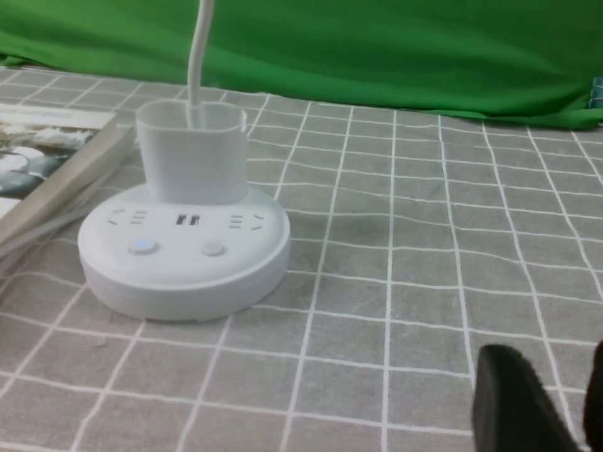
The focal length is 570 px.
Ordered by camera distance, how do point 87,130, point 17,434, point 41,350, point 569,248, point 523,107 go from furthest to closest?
point 523,107 → point 87,130 → point 569,248 → point 41,350 → point 17,434

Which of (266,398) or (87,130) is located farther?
(87,130)

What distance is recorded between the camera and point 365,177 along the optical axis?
512mm

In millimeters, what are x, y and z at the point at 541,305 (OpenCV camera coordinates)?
(162, 54, 374)

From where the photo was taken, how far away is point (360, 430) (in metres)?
0.289

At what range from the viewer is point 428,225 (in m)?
0.449

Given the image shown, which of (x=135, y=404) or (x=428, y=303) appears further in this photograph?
(x=428, y=303)

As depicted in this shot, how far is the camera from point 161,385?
31.1cm

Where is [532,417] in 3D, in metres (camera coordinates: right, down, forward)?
(0.035, 0.029, 0.083)

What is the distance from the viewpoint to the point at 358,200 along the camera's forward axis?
477mm

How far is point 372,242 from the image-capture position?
1.408ft

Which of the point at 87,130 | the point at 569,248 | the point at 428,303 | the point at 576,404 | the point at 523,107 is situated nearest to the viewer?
the point at 576,404

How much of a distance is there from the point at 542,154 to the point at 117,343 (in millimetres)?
447

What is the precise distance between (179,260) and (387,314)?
0.134 m

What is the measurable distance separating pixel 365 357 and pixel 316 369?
0.031 m

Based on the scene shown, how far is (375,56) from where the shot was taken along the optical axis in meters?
0.659

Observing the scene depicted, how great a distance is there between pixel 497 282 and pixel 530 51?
352 mm

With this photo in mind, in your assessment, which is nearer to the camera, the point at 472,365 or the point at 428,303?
the point at 472,365

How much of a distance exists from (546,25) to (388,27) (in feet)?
0.565

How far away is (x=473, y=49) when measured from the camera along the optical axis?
0.633 m

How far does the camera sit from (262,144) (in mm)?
564

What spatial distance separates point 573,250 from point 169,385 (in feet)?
1.021

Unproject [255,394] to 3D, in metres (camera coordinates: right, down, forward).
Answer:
(-0.024, 0.090, 0.307)
